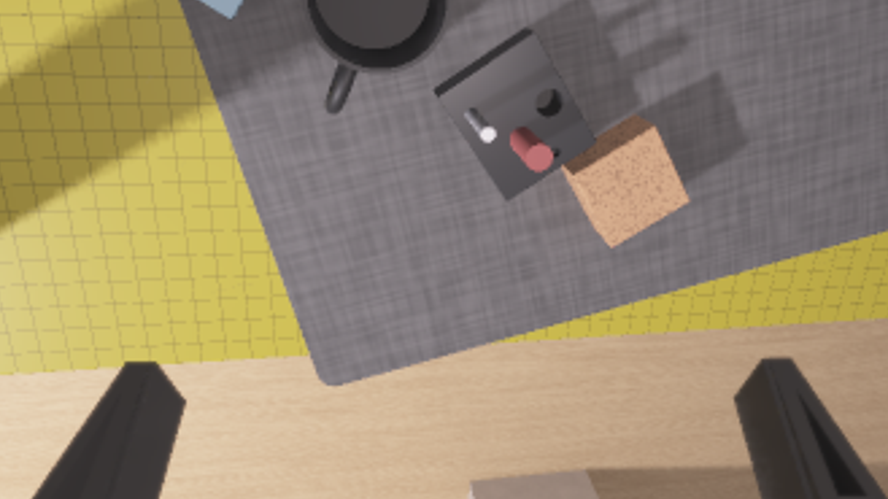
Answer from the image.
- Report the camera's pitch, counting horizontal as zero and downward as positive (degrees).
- 64 degrees.
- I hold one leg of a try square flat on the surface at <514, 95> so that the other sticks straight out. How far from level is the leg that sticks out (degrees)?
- 90 degrees.
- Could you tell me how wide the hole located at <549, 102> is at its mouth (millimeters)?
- 20 mm.
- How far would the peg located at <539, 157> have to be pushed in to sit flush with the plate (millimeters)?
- 47 mm.
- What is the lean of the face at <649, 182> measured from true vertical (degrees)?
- 90 degrees.
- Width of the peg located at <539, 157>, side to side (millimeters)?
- 18 mm.
